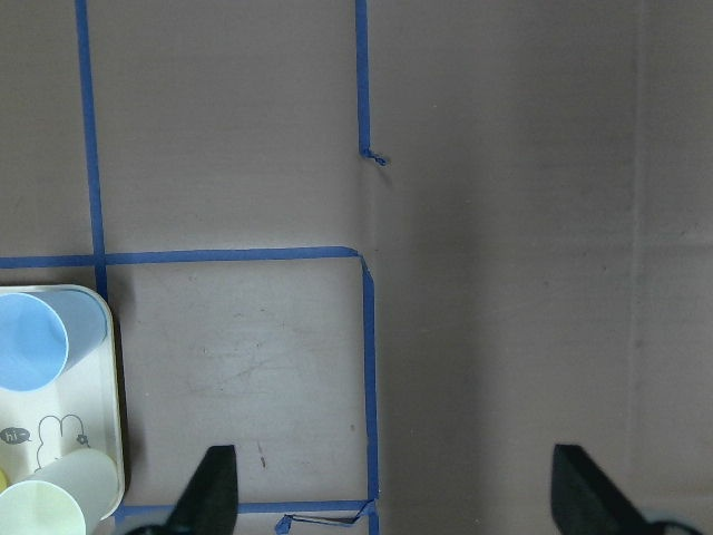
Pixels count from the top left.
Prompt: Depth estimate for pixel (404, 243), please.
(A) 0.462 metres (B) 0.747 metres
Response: A

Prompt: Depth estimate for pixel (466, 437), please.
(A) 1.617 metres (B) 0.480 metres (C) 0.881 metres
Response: B

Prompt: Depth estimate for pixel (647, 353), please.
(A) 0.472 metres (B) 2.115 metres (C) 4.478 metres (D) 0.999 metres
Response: A

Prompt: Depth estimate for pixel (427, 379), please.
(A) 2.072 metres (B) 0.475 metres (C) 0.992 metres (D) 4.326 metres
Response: B

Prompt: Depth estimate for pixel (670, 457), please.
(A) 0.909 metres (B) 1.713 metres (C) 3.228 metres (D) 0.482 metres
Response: D

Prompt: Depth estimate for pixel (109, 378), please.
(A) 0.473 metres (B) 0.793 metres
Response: A

